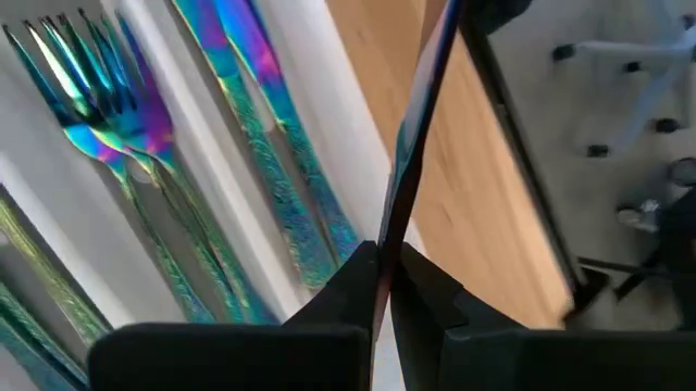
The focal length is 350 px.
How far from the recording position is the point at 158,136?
0.16 metres

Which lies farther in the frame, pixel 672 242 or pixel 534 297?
pixel 672 242

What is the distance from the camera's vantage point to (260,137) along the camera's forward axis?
0.18 meters

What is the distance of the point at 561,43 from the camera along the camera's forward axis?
1180 mm

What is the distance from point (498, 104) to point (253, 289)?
0.19m

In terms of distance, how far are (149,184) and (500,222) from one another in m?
0.21

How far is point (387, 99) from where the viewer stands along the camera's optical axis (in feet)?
0.66

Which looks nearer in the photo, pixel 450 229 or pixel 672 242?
pixel 450 229

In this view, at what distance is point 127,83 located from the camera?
15.3cm

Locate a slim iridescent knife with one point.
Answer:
[419,141]

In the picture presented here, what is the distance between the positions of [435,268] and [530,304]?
212 mm

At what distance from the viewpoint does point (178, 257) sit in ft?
0.55

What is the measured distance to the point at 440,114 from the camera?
0.22 m

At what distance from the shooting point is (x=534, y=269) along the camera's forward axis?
0.832 ft

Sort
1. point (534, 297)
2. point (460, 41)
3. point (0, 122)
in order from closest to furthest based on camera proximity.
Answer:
point (0, 122) < point (460, 41) < point (534, 297)

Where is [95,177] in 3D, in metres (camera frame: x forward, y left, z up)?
(0.154, 0.113, 0.010)

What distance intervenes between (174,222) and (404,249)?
119 mm

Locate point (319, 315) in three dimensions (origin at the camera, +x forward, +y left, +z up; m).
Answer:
(0.062, 0.006, -0.021)
